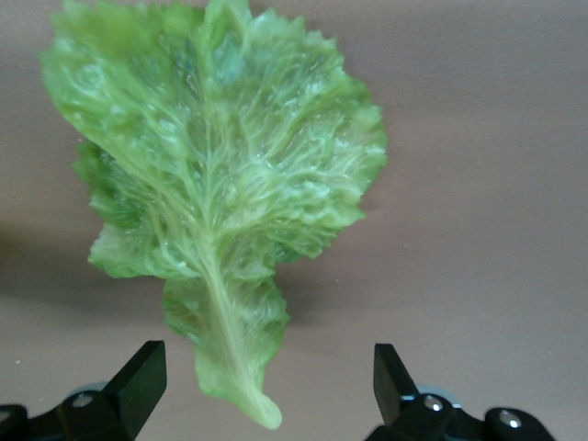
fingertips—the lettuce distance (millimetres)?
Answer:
Approximately 94 millimeters
